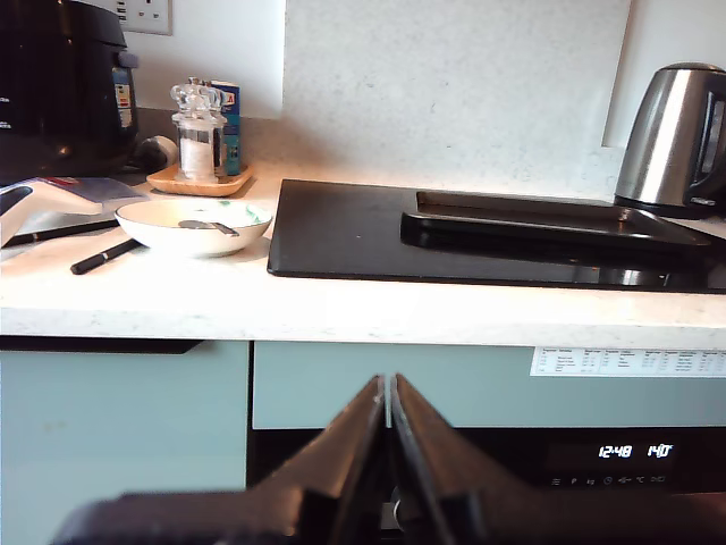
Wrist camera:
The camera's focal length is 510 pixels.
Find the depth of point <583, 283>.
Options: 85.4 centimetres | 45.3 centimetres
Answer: 45.3 centimetres
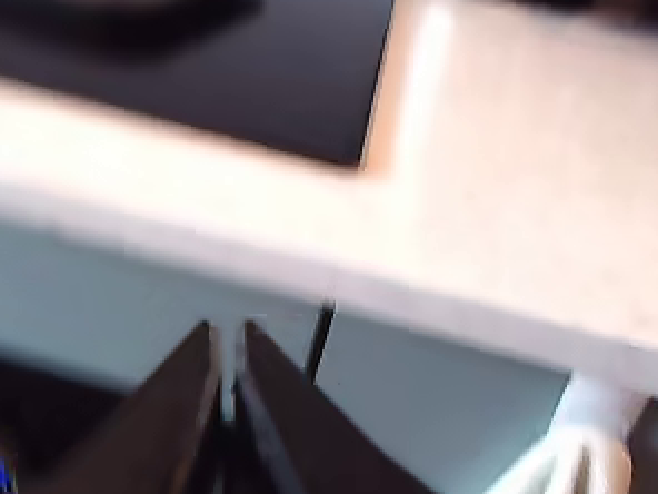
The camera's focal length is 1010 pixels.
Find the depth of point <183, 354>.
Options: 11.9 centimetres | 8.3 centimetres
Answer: 11.9 centimetres
